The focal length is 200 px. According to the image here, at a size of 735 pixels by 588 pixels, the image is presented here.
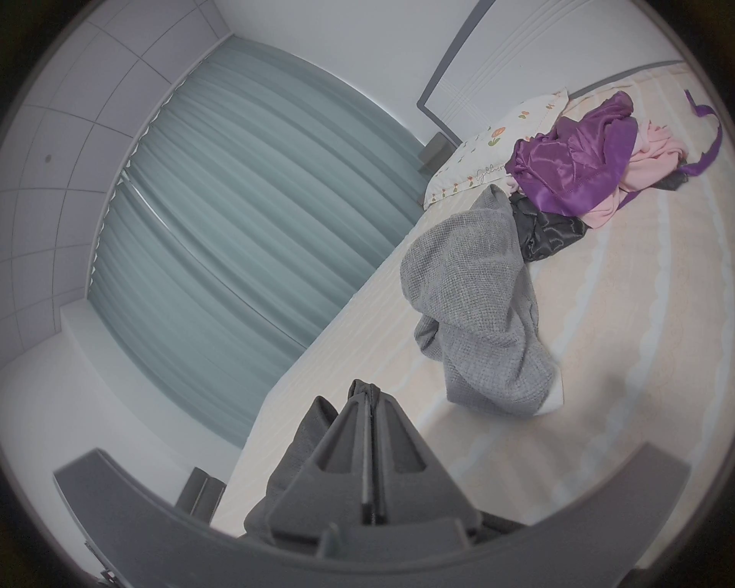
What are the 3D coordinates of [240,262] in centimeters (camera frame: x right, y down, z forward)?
(-87.7, -22.5, 122.2)

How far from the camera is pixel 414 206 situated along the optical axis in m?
1.289

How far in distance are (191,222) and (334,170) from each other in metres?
1.122

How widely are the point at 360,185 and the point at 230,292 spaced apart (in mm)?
1172

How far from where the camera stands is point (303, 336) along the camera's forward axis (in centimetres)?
139.0

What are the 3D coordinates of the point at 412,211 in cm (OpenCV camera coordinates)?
(31.2, -57.1, 129.1)

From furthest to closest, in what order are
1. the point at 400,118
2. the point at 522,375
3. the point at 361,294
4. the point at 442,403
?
the point at 400,118 → the point at 361,294 → the point at 442,403 → the point at 522,375

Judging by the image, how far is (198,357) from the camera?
4.375ft

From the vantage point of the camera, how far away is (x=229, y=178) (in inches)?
42.55

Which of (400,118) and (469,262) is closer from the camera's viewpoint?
(469,262)

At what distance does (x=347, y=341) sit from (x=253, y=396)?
1.471 m

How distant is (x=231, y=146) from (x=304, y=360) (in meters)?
1.531

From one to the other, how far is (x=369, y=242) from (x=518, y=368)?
124.8cm

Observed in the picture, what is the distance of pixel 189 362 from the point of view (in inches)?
52.63

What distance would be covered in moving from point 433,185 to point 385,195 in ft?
1.533

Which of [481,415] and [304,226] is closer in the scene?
[481,415]

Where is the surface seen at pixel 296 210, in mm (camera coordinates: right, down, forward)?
(-460, -548, 1191)

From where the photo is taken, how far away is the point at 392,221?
1278 millimetres

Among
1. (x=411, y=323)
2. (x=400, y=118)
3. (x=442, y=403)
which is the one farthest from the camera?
(x=400, y=118)

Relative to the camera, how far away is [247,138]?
40.43 inches

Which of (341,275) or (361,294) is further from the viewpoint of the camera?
(341,275)

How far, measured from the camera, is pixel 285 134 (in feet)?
3.477

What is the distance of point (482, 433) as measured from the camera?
0.135m
